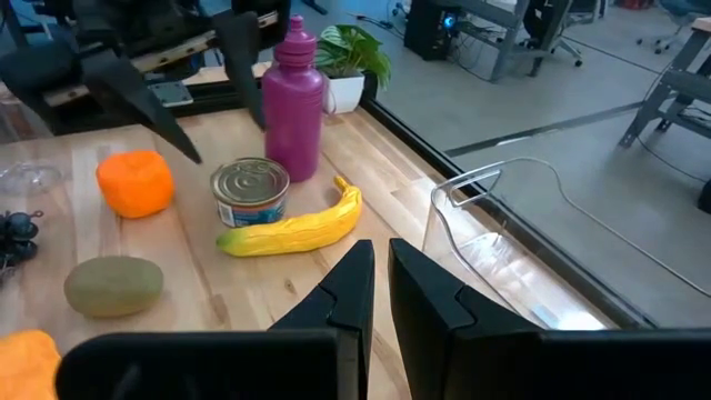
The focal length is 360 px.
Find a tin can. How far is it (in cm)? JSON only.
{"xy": [250, 181], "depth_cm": 40.6}
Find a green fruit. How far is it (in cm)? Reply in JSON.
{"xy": [112, 283], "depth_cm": 29.0}
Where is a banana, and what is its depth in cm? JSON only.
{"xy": [312, 231], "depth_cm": 37.7}
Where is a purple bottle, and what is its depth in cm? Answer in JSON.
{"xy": [292, 81], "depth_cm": 39.9}
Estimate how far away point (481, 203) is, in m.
0.481
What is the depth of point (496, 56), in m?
3.256
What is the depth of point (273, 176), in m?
0.418
